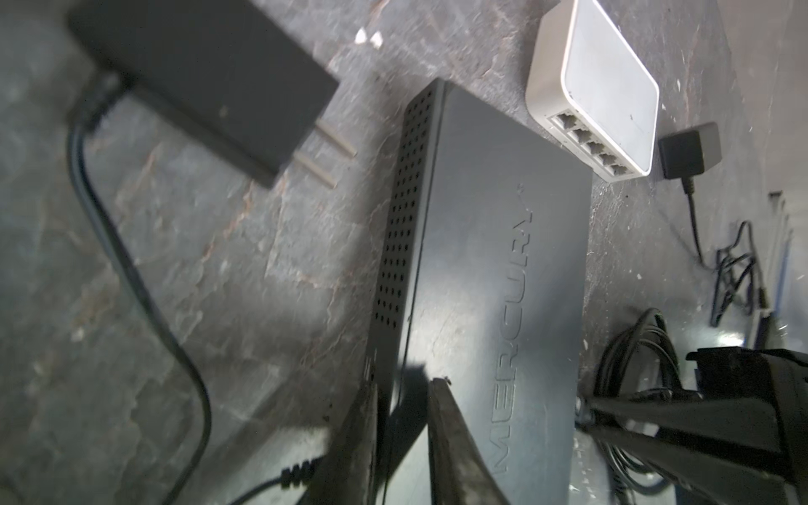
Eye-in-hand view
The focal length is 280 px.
Swiping the power adapter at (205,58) toward the gripper: left or right, from the camera's view?
Answer: Right
In the camera image, if the gripper moves a little to the right, is it moving toward or away from the power adapter?
Answer: Away from
